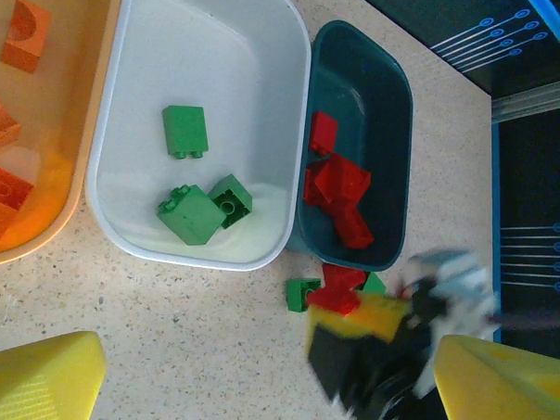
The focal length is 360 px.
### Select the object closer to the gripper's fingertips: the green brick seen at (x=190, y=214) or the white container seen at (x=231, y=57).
the green brick

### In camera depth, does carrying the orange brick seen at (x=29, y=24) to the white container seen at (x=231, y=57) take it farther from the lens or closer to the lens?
farther

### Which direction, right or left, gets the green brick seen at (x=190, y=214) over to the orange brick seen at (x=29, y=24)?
left

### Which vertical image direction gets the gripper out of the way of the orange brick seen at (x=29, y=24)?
down

